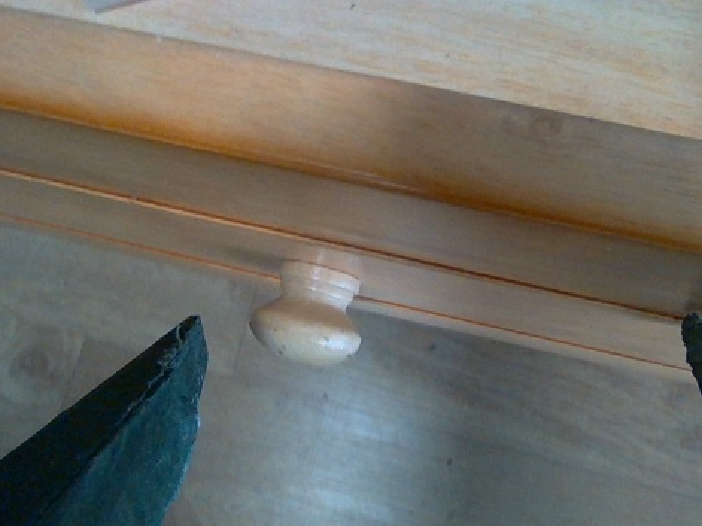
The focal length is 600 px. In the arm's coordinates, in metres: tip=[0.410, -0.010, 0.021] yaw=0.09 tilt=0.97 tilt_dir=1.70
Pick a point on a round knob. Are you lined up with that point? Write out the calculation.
Round knob: at (307, 316)
Spot straight below the gripper: (424, 445)
Error right in the picture ≈ -0.024 m
Error up in the picture ≈ 0.005 m
Picture right, in the arm's axes = (cos(yaw), sin(yaw)) = (cos(0.09), sin(0.09)) = (0.996, 0.090)
Picture up, in the arm's axes = (-sin(yaw), cos(yaw)) = (-0.090, 0.996)
Move = error right × picture right + error up × picture up = -0.024 × (0.996, 0.090) + 0.005 × (-0.090, 0.996) = (-0.024, 0.003) m
Goal = tip + move = (0.410, -0.010) + (-0.024, 0.003) = (0.386, -0.007) m
Distance to move = √((-0.024)² + 0.003²) = 0.024 m
Lined up (within 0.02 m)? 0.024 ≥ 0.02, so no
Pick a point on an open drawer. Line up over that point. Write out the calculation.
Open drawer: at (538, 154)
Spot straight below the gripper: (424, 445)
Error right in the picture ≈ 0.012 m
Error up in the picture ≈ 0.013 m
Picture right, in the arm's axes = (cos(yaw), sin(yaw)) = (cos(0.09), sin(0.09)) = (0.996, 0.090)
Picture up, in the arm's axes = (-sin(yaw), cos(yaw)) = (-0.090, 0.996)
Move = error right × picture right + error up × picture up = 0.012 × (0.996, 0.090) + 0.013 × (-0.090, 0.996) = (0.011, 0.014) m
Goal = tip + move = (0.410, -0.010) + (0.011, 0.014) = (0.421, 0.004) m
Distance to move = √(0.011² + 0.014²) = 0.018 m
Lined up to begin with (within 0.02 m)? 0.018 < 0.02, so yes
